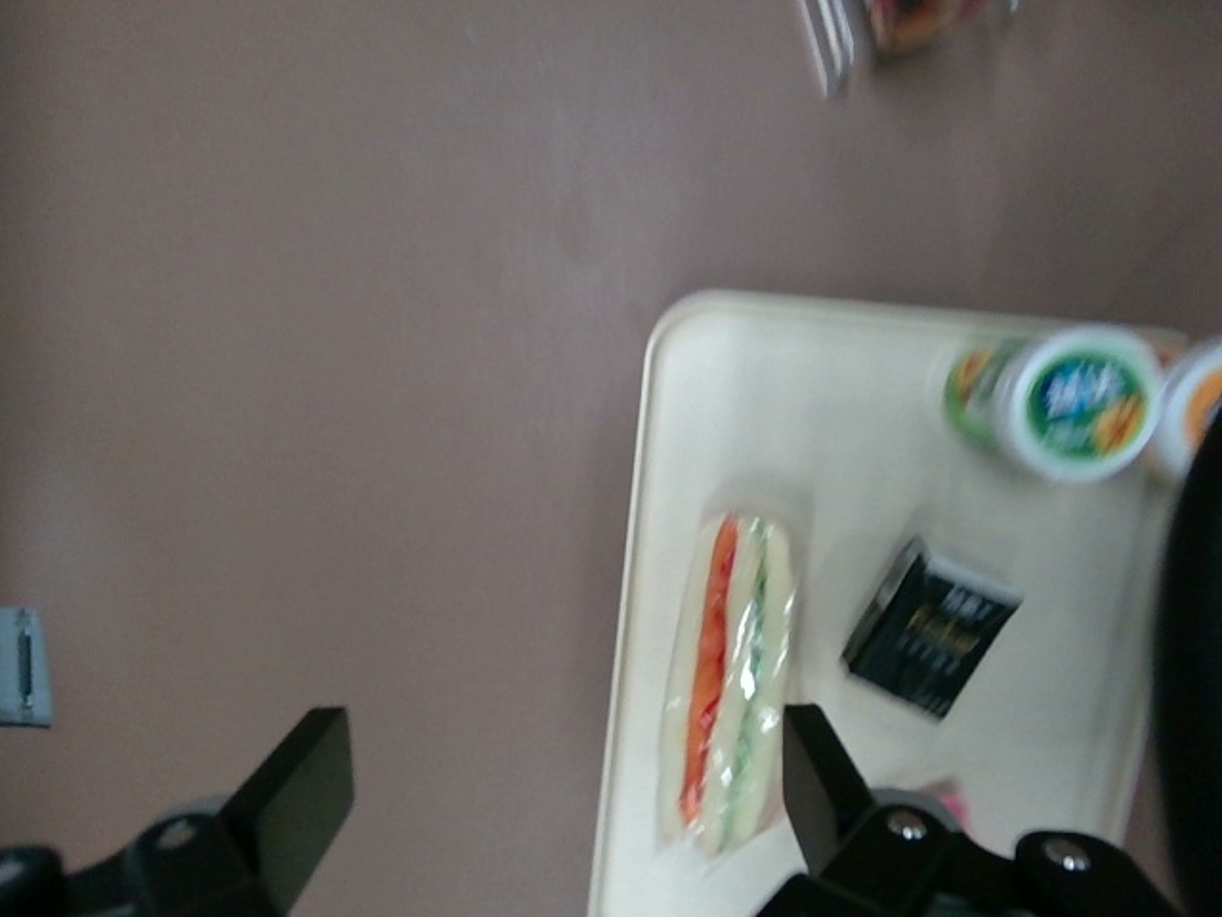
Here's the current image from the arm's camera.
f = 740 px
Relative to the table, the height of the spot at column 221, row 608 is 0.0 cm.
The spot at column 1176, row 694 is 14.9 cm above the table.
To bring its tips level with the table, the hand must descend 22.8 cm.
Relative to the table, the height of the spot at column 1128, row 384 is 8.5 cm.
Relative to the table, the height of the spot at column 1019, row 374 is 8.1 cm.
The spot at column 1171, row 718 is 14.9 cm above the table.
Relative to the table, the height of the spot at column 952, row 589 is 2.9 cm.
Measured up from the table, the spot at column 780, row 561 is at 2.0 cm.
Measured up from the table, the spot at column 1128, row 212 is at 0.0 cm.
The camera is 37.1 cm above the table.
